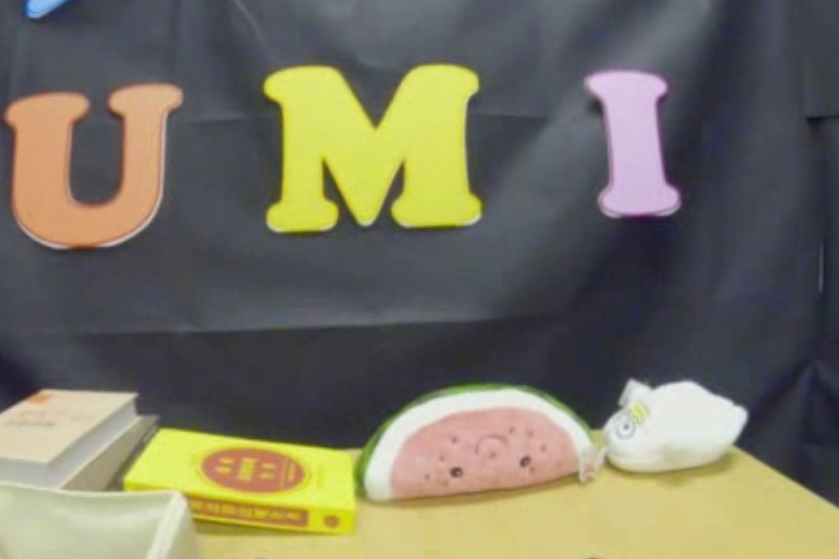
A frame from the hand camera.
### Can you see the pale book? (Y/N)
Y

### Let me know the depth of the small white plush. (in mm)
Roughly 761 mm

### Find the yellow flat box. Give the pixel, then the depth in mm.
(245, 480), 673 mm

